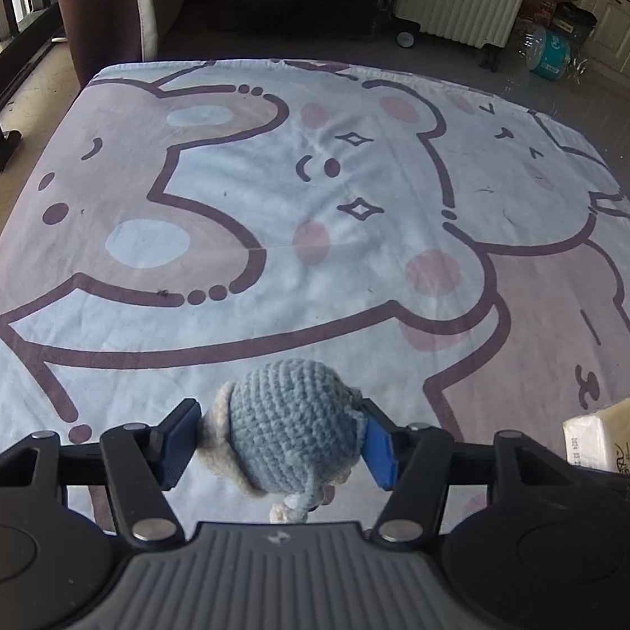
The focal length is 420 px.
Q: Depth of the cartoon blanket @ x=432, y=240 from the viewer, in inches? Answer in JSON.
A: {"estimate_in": 12.4}
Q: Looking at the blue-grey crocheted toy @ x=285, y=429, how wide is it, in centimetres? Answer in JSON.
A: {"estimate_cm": 5.0}
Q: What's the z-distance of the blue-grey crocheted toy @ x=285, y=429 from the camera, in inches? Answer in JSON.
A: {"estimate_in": 4.8}
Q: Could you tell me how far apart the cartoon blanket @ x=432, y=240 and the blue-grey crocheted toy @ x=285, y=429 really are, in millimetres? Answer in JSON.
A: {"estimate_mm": 245}
